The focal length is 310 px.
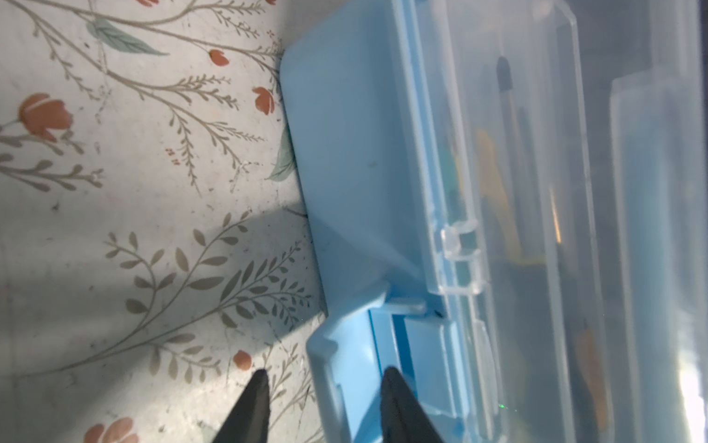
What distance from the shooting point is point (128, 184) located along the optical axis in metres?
0.096

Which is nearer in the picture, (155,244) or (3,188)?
(3,188)

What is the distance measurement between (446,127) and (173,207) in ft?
0.315

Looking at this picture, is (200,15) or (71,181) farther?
(200,15)

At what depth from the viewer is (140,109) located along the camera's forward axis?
0.323 feet

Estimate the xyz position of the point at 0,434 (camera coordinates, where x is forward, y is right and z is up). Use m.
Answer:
(0.073, -0.090, -0.051)

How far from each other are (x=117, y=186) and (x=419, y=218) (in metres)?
0.098

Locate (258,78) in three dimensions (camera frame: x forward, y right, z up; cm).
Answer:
(13.4, -4.3, 6.0)

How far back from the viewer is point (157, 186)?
0.336 feet

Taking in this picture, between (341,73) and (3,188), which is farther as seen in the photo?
(341,73)

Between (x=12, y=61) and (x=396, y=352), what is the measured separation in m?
0.144

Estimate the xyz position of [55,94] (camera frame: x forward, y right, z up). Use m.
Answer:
(0.082, -0.087, 0.035)

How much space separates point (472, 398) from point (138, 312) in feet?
0.376

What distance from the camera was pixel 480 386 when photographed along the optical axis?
11.3 centimetres

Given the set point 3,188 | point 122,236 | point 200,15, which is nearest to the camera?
point 3,188

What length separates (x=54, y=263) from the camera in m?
0.082

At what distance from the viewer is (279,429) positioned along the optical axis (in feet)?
0.459

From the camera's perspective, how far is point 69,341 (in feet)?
0.275

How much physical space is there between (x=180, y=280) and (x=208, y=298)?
0.043ft

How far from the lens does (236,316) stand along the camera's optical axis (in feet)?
0.409

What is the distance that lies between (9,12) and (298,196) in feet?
0.360

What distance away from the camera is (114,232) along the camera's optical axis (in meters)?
0.093

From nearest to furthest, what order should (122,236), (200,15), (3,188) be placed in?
(3,188) < (122,236) < (200,15)
